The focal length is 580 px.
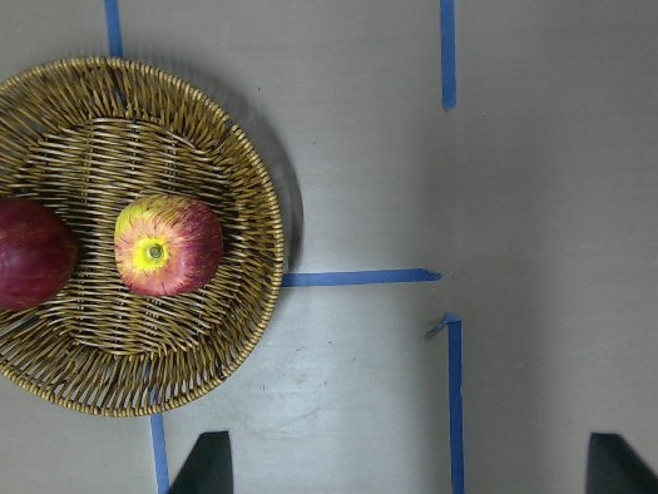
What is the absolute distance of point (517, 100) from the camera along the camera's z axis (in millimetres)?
412

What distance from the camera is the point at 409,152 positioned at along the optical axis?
42.3 centimetres

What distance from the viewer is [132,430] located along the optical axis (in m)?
0.470

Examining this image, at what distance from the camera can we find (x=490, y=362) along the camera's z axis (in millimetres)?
438

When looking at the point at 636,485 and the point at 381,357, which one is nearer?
the point at 636,485

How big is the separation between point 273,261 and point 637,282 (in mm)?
267

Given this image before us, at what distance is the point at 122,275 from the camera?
1.259 ft

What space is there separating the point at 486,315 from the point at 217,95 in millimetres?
257

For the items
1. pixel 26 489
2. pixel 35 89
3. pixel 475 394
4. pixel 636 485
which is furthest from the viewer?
pixel 26 489

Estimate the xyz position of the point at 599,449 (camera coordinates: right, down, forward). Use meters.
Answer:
(0.064, 0.048, 0.134)

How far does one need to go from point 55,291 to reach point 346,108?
0.800 ft

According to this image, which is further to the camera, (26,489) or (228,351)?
(26,489)

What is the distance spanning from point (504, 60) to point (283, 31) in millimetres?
158

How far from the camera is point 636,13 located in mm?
398

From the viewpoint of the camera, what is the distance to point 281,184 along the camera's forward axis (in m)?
0.434

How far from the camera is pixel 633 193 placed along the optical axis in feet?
1.355

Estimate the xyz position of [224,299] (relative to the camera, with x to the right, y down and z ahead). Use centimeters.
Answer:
(-7.9, 4.0, 44.4)

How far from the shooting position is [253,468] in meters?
0.466

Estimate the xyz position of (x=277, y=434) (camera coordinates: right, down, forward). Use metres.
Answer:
(-0.041, 0.149, 0.461)

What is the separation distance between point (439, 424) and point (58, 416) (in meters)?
0.306

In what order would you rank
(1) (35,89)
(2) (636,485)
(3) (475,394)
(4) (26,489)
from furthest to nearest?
(4) (26,489) → (3) (475,394) → (1) (35,89) → (2) (636,485)

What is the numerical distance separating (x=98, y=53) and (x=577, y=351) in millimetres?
418

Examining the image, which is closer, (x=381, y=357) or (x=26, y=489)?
(x=381, y=357)
